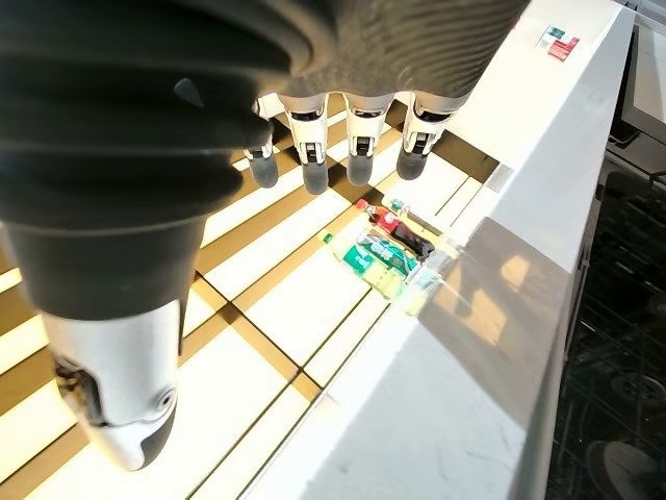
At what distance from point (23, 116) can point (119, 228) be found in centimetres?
2.0

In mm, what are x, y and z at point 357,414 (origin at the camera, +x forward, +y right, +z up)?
(88, 10, -39)

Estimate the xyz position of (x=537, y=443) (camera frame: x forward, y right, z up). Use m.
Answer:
(0.107, 0.071, -0.057)

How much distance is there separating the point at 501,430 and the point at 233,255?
2.499 feet

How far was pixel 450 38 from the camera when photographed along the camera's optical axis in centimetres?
7.8

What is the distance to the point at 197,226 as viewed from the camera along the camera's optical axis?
70mm

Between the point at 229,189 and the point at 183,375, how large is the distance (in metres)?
0.679

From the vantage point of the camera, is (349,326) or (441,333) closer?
(441,333)

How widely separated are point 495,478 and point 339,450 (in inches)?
1.85

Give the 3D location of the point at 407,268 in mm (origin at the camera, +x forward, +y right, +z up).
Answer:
(753, 204, -6)

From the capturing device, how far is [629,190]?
0.393 m

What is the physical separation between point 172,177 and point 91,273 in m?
0.023

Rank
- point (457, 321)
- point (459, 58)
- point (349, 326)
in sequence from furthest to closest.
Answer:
point (349, 326) > point (457, 321) > point (459, 58)

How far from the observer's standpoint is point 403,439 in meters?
0.089

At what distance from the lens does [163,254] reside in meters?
0.066

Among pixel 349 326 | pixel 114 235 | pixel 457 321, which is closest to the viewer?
pixel 114 235

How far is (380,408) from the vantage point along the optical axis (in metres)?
0.091

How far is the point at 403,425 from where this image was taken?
9.1cm

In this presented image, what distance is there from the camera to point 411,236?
2.670 feet

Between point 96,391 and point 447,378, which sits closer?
point 96,391

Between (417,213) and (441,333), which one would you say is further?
(417,213)

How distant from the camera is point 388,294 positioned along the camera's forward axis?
28.70 inches

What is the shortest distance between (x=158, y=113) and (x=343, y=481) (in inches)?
3.39
